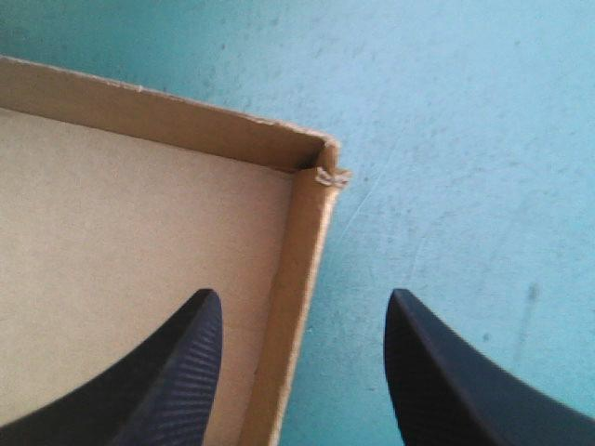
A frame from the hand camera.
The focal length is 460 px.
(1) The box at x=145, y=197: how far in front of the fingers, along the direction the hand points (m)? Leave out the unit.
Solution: 0.141
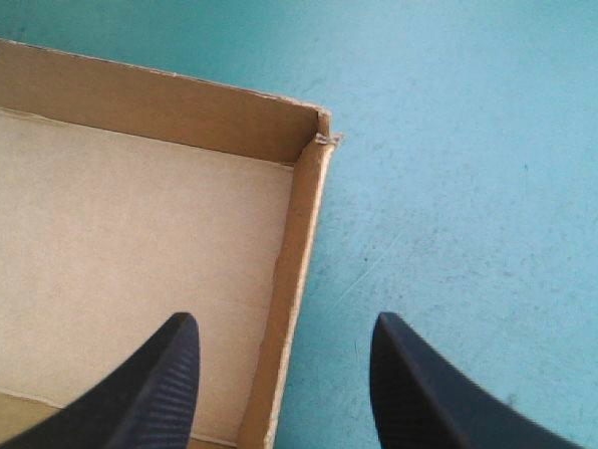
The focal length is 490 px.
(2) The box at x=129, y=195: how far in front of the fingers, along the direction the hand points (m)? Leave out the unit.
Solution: 0.191
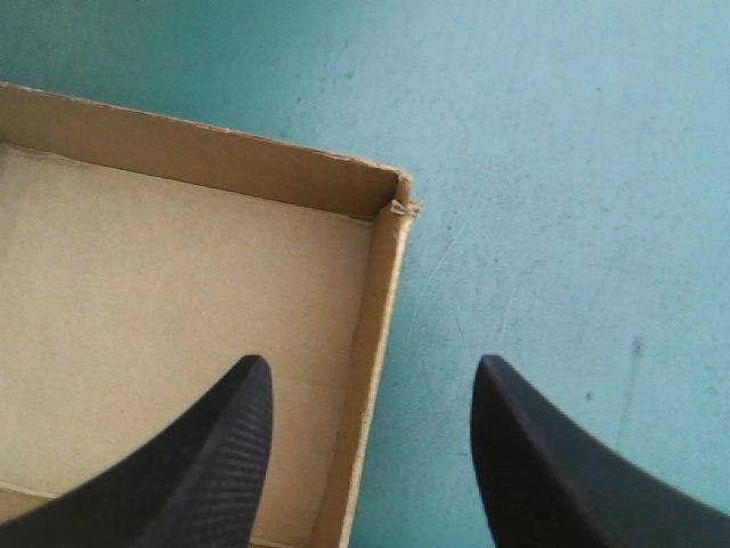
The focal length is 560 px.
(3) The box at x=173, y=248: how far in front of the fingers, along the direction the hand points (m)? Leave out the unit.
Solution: 0.184
